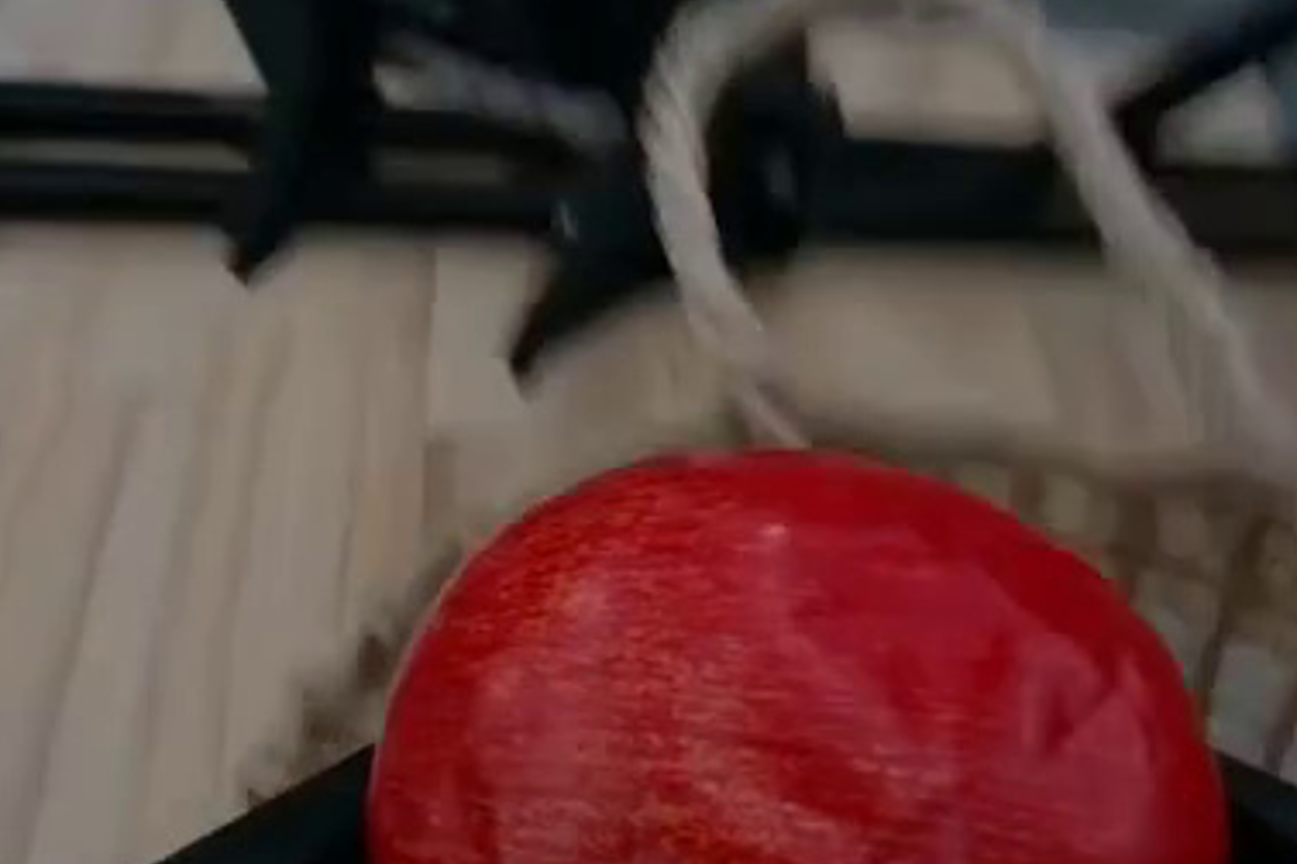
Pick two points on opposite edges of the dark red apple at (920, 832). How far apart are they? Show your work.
Physical size ≈ 6.5 cm
Endpoints: (373, 829), (1226, 834)
Size in pixels = √((1226 - 373)² + (834 - 829)²) = 853 px
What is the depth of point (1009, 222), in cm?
52.8
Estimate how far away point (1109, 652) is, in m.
0.089
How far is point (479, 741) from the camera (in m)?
0.083
